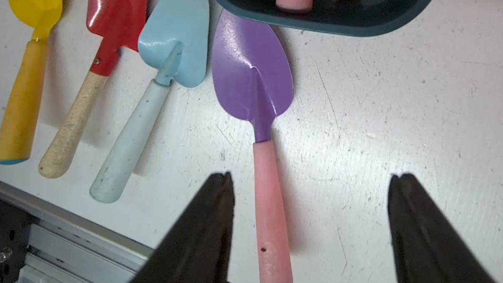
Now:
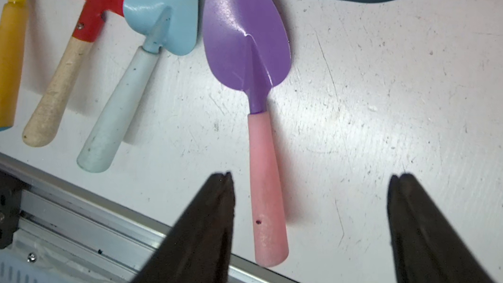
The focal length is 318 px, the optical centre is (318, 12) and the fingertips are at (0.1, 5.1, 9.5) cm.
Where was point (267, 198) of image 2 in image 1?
[271, 225]
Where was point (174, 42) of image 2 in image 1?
[184, 75]
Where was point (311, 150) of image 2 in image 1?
[313, 178]
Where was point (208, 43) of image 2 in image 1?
[216, 75]
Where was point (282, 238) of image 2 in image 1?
[286, 266]
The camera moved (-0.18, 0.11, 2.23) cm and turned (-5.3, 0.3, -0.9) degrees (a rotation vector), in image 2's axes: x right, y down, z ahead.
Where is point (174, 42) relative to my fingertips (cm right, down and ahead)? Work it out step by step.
Match in image 1: (184, 75)
Lens distortion: small, but non-square pixels can throw off triangulation
Estimated depth ≈ 26.6 cm
Right of the camera = (x − centre x) × depth ÷ focal length = (174 − 318) × 26.6 ÷ 318 = -12.0 cm
Down from the camera = (y − centre y) × depth ÷ focal length = (42 − 12) × 26.6 ÷ 318 = 2.5 cm
Offset = (right, down, depth) − fingertips = (-12.0, 2.5, 26.6) − (0.1, 5.1, 9.5) = (-12.1, -2.6, 17.1) cm
Between the fingers? no
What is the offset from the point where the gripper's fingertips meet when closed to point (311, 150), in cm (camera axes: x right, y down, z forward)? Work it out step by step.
Match in image 1: (313, 178)
Lens distortion: small
Without the rotation = (313, 178) rotated by (5.3, -0.3, 0.9) degrees = (309, 142)
Disparity in y = 142 − 150 = -8 px, too small to triangulate
Estimated depth ≈ 25.8 cm
Right of the camera ≈ -0.6 cm
Down from the camera ≈ 10.5 cm
Offset = (right, down, depth) − fingertips = (-0.6, 10.5, 25.8) − (0.1, 5.1, 9.5) = (-0.7, 5.4, 16.3) cm
Between the fingers? no
